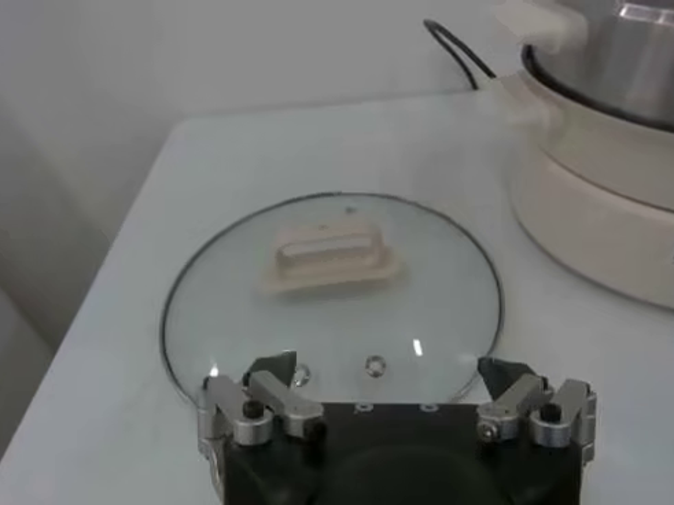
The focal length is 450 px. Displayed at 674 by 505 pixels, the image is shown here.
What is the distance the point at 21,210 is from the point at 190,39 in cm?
36.1

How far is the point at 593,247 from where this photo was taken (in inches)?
13.23

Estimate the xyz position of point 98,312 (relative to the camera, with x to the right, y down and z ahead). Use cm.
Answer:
(-19.9, 5.0, 38.8)

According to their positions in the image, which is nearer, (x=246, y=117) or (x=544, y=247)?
(x=544, y=247)

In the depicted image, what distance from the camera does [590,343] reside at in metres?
0.316

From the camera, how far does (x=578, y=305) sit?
34.4cm

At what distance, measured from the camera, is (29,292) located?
2.527ft

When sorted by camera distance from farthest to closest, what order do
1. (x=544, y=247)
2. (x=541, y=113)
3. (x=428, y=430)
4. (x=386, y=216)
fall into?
(x=386, y=216), (x=544, y=247), (x=541, y=113), (x=428, y=430)

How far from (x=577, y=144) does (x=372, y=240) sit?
16.2 cm

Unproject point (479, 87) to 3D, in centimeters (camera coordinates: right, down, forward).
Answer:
(21.3, -24.5, 66.2)

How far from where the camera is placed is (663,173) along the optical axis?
0.275 m

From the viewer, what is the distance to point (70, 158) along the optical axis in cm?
65.6

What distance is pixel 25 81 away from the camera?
0.593 meters

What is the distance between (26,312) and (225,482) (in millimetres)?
806

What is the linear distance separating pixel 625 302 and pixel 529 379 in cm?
22.4

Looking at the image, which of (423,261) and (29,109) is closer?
(423,261)

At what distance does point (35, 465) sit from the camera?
0.286 metres

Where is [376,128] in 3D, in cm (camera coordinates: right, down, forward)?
(5.3, -16.3, 59.7)

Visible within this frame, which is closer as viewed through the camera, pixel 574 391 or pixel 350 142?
pixel 574 391

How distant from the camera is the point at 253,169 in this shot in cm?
54.3

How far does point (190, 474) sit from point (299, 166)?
1.167 ft

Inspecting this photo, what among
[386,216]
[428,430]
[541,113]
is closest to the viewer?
[428,430]

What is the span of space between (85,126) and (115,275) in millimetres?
316
